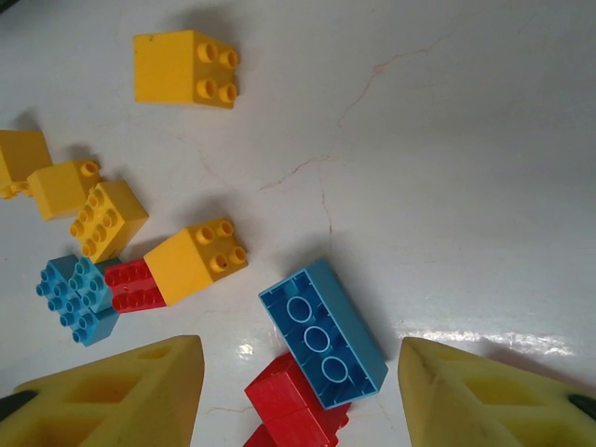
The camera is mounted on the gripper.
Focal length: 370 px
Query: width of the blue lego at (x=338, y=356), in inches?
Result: 1.4 inches
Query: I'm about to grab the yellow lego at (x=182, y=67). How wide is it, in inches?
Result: 1.3 inches
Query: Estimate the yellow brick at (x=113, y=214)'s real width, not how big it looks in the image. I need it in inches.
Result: 1.4 inches
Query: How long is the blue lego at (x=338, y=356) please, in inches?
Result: 2.5 inches
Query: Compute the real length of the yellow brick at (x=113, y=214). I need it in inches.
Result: 2.1 inches
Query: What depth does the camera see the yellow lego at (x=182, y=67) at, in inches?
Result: 6.6 inches
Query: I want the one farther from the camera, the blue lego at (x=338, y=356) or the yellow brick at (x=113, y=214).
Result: the yellow brick
